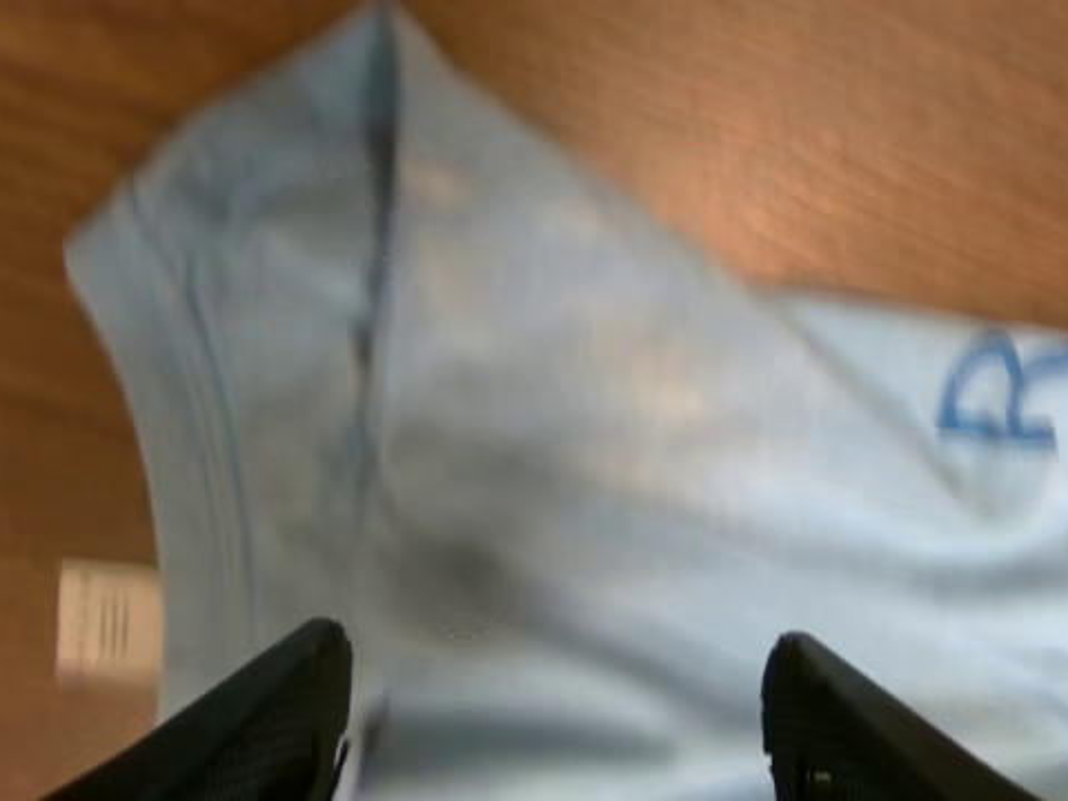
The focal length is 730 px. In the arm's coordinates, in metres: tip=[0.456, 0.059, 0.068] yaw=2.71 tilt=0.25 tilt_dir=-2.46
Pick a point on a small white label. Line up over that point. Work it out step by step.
Small white label: at (107, 599)
Going straight down, the gripper lands at: (524, 481)
Gap right in the picture ≈ -0.095 m
Gap up in the picture ≈ -0.028 m
Picture right, in the arm's axes = (cos(yaw), sin(yaw)) = (cos(2.71), sin(2.71)) = (-0.908, 0.418)
Picture up, in the arm's axes = (-sin(yaw), cos(yaw)) = (-0.418, -0.908)
Move = gap right * picture right + gap up * picture up = -0.095 * (-0.908, 0.418) + (-0.028) * (-0.418, -0.908) = (0.098, -0.014) m
New position = tip + move = (0.456, 0.059) + (0.098, -0.014) = (0.554, 0.045) m
Length of the move = sqrt(0.098^2 + (-0.014)^2) = 0.099 m
Lined up before the move (within 0.02 m)? 0.099 >= 0.02, so no
